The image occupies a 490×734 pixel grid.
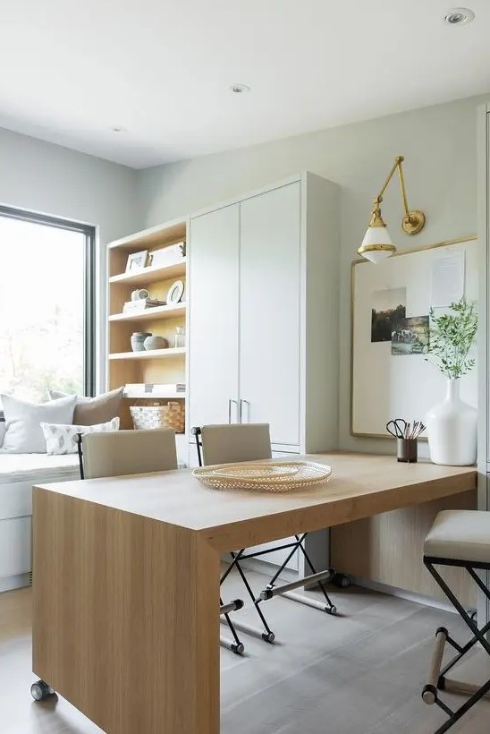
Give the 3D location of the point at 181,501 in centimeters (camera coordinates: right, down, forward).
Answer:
(-19, 39, 177)

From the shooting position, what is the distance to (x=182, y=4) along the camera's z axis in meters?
2.48

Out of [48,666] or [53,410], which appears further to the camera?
[53,410]

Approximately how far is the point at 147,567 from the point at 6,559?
6.27 feet

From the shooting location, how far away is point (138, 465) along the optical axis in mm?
2377

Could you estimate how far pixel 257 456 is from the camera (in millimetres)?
2789

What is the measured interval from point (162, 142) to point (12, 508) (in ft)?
8.43

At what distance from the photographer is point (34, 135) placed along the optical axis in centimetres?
425

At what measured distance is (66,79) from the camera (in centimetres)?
325

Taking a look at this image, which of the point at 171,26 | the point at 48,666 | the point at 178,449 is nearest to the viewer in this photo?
the point at 48,666

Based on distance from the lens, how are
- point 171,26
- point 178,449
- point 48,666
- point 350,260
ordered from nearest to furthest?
point 48,666, point 171,26, point 350,260, point 178,449

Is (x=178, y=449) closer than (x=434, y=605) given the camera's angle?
No

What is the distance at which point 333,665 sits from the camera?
2289 mm

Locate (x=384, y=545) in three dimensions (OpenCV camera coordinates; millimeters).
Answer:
(707, 901, 3074)

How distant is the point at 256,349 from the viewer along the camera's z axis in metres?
3.52

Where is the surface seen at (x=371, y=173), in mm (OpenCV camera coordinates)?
(699, -1069, 3361)

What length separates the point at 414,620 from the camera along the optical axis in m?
2.74

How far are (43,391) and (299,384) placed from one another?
2.13m

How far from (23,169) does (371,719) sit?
3.95 metres

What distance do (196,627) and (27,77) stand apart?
9.91ft

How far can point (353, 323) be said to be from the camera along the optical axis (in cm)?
339

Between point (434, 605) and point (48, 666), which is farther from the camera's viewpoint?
point (434, 605)

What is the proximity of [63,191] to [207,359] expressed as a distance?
5.94 feet
